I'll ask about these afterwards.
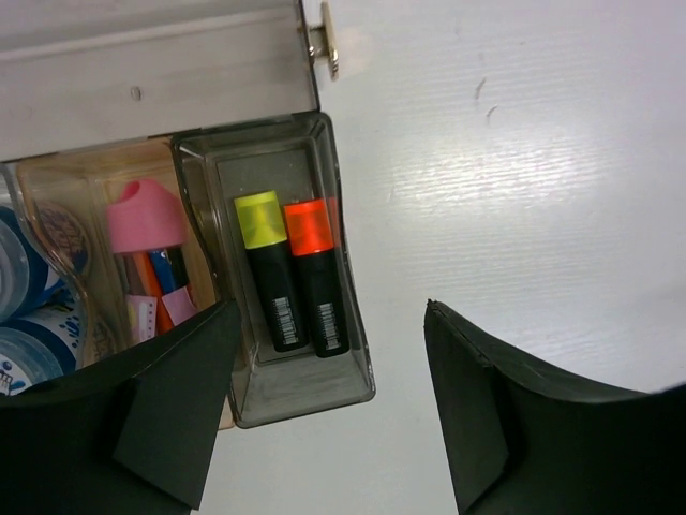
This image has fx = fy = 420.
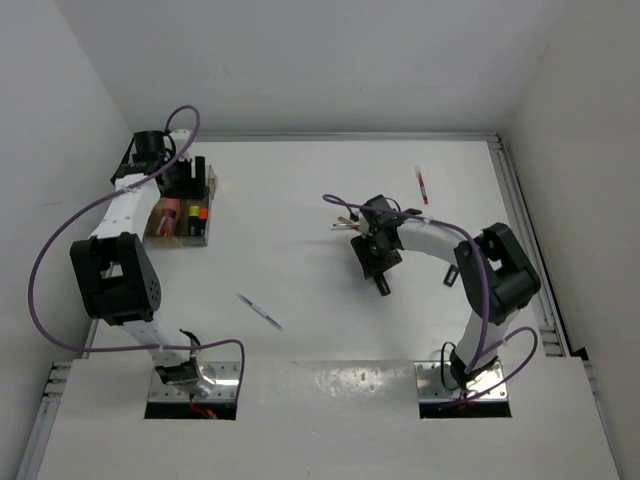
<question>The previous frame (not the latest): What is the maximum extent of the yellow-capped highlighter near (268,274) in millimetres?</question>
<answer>103</answer>
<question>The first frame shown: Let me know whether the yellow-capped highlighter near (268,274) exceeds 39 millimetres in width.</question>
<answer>No</answer>
